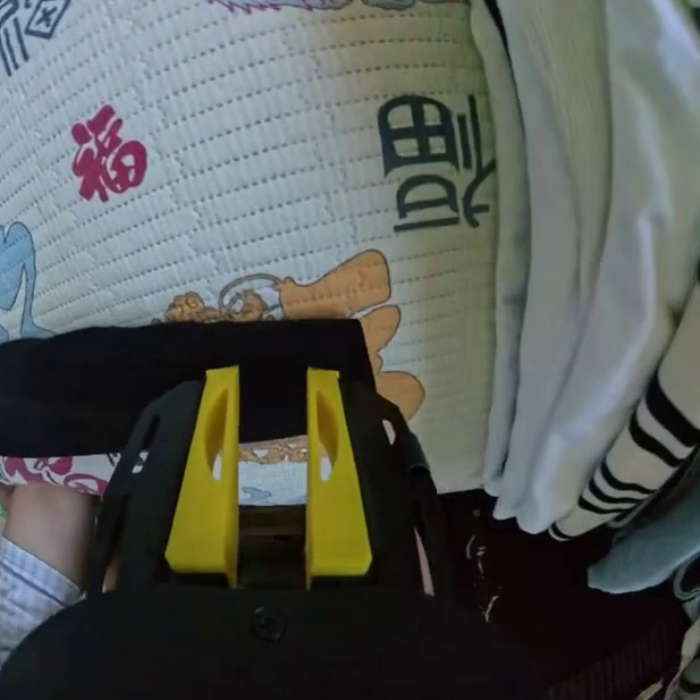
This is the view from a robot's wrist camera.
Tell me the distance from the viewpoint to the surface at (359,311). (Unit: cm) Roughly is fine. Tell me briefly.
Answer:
The camera is 21 cm from the surface at (359,311).
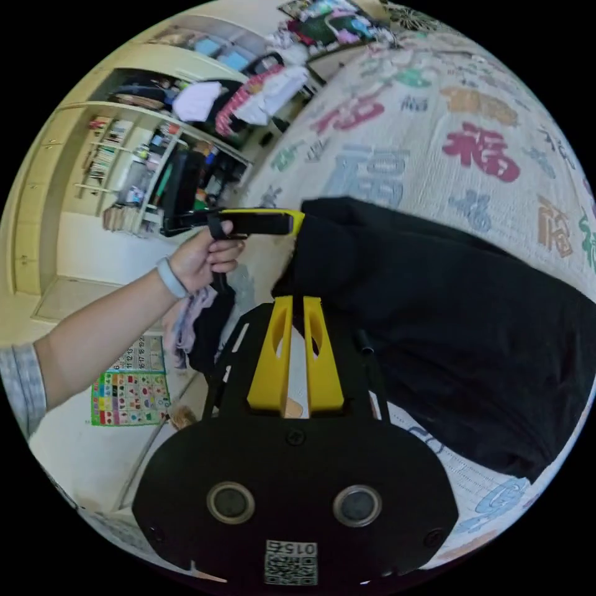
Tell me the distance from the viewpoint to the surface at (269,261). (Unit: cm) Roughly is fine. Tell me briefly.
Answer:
The camera is 33 cm from the surface at (269,261).
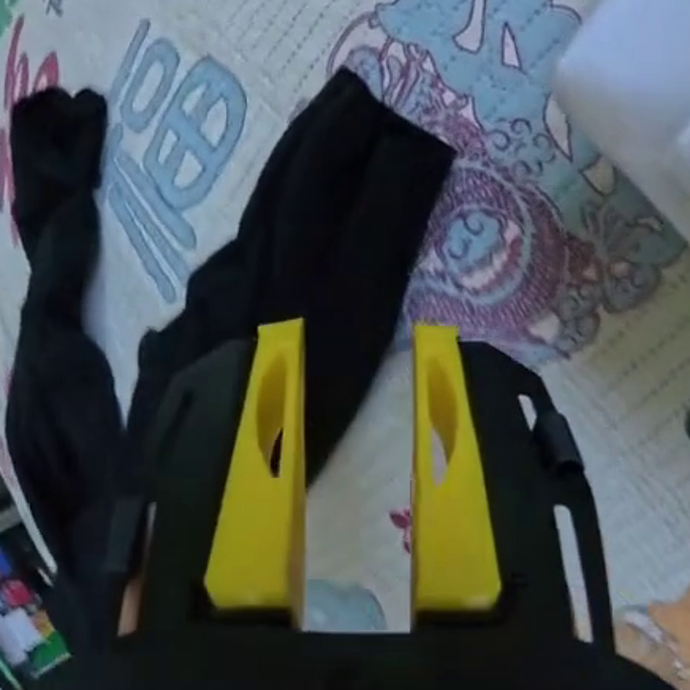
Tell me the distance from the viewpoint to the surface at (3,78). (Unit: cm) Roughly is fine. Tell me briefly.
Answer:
The camera is 42 cm from the surface at (3,78).
